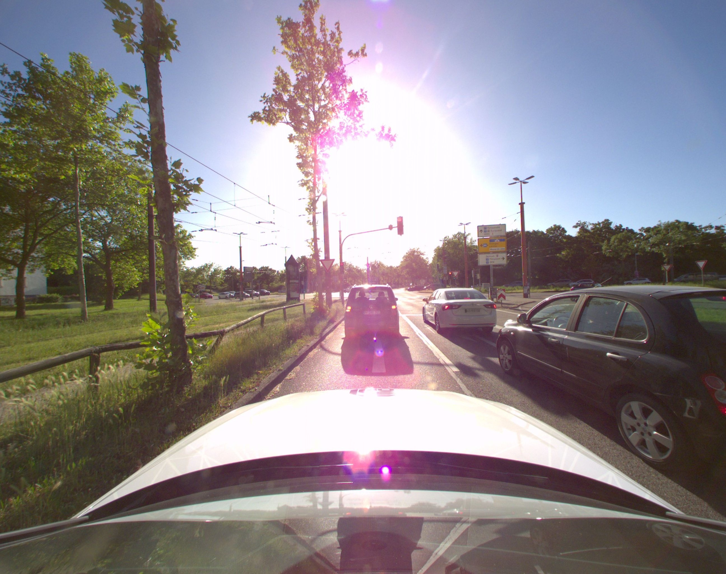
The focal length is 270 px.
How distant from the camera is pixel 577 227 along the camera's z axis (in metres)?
63.2

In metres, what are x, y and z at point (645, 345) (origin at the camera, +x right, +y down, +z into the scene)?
(2.48, 0.53, 2.43)

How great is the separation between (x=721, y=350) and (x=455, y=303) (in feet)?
20.1

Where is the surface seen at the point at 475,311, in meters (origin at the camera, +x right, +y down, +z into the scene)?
(3.24, 0.77, 8.19)

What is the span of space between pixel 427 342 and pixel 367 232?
11665 millimetres

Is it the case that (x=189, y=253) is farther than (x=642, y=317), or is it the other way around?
(x=189, y=253)

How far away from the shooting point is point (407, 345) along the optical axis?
7.16 meters

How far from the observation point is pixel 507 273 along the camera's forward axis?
65082 millimetres

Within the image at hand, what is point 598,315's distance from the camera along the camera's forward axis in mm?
3159

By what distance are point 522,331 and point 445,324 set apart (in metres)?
4.18

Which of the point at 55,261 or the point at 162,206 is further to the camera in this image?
the point at 55,261

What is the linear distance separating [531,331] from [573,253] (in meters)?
73.0

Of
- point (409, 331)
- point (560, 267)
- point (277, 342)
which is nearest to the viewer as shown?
point (277, 342)

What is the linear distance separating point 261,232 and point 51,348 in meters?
16.9

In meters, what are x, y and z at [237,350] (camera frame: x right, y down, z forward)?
(-2.47, 1.21, 5.12)

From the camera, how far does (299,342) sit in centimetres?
685

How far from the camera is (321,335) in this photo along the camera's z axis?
27.0ft

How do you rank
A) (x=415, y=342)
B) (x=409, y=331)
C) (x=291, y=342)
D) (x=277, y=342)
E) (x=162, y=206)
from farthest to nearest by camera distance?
(x=409, y=331)
(x=415, y=342)
(x=291, y=342)
(x=277, y=342)
(x=162, y=206)

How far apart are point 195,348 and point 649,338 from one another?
5155 millimetres

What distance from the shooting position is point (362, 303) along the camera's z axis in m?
8.15

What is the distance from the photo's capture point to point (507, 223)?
2200 centimetres

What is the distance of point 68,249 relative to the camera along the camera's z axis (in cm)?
2690

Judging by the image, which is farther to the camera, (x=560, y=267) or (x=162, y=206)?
(x=560, y=267)
